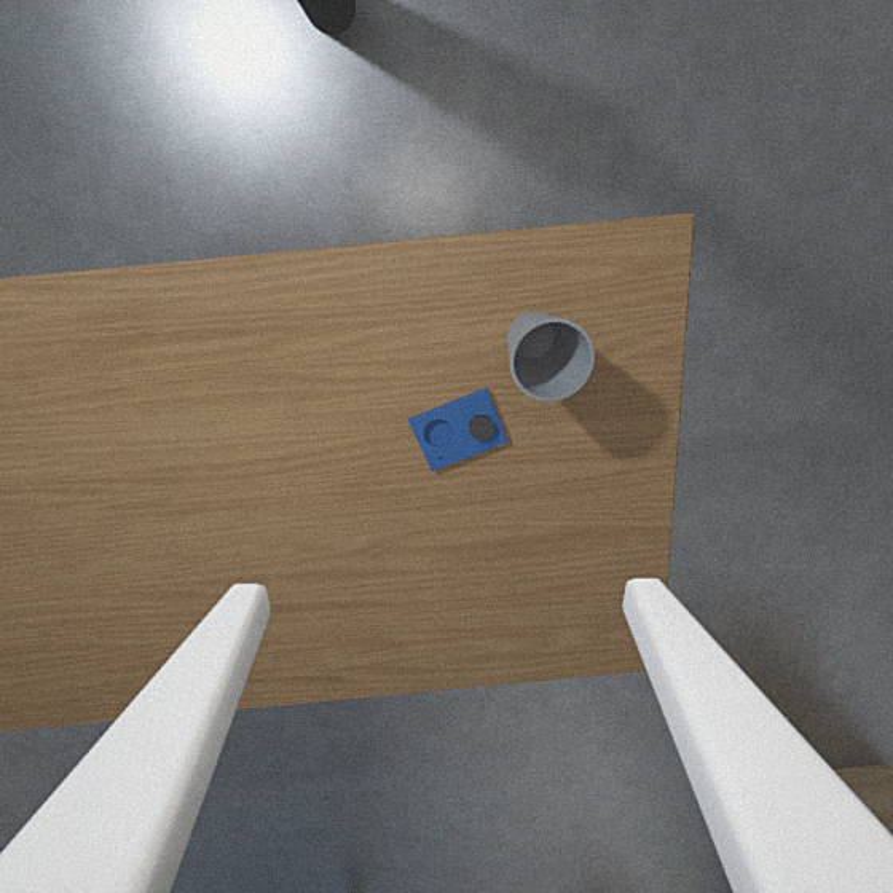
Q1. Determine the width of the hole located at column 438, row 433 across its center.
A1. 3.0 centimeters

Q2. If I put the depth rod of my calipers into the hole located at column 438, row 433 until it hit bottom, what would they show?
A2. 0.7 centimeters

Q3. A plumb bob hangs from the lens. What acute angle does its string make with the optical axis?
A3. 23°

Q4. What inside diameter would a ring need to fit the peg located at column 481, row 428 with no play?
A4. 2.5 centimeters

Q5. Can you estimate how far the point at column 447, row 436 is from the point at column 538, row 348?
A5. 12.5 centimeters

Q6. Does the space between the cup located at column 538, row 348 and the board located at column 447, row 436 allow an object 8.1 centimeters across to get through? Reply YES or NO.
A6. NO

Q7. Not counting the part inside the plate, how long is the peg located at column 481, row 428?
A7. 0.8 centimeters

